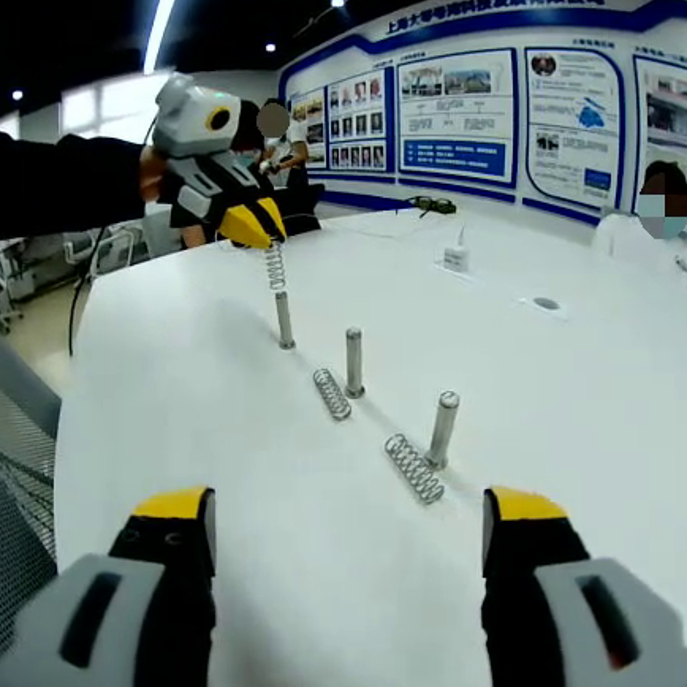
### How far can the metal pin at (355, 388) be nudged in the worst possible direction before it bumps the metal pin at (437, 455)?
Approx. 3.2 in

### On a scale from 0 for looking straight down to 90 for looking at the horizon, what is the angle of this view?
Approx. 58 deg

